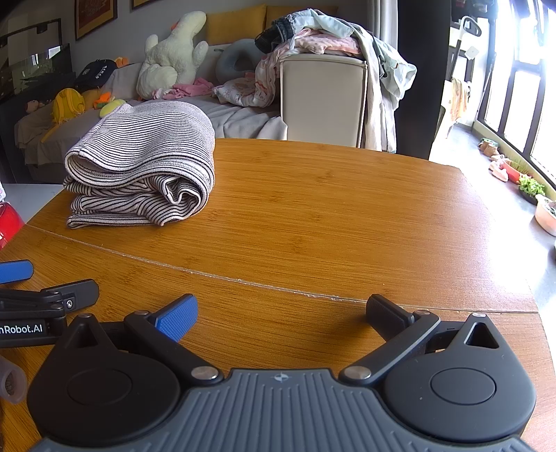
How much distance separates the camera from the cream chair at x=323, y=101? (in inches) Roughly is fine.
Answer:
25
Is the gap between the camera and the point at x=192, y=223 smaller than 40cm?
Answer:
Yes
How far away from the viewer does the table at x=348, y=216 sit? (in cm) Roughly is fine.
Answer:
23
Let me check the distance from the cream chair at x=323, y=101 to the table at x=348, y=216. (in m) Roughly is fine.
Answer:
0.55
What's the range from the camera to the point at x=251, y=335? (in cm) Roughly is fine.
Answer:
14
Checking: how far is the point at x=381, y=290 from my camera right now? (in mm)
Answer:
163
